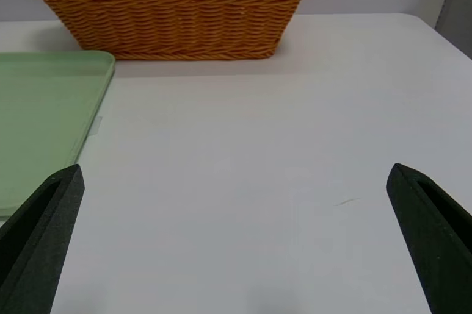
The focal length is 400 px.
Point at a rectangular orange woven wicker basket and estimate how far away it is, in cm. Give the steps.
Location: (189, 19)
Opposite edges: (58, 16), (291, 16)
Size in the image = 291 - 58 = 233 px
Actual size: about 24.5 cm
Depth = focal length * actual size / size in the image = 400 * 24.5 / 233 = 42.1 cm
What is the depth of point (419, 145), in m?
0.32
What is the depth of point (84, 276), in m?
0.23
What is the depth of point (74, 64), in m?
0.45
